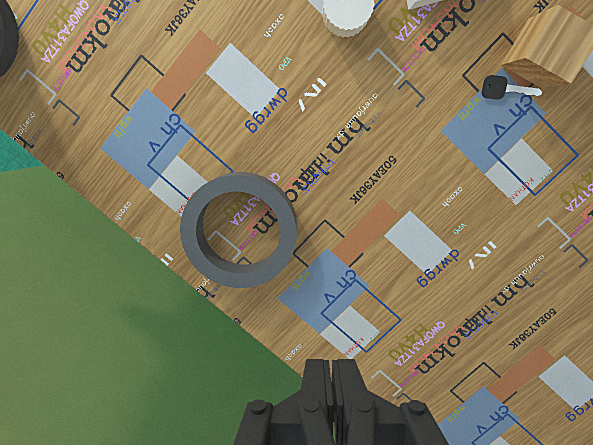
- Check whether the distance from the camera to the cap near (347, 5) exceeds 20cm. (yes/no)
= Yes
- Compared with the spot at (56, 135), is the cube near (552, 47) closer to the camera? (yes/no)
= Yes
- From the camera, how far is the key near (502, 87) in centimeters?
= 34.2
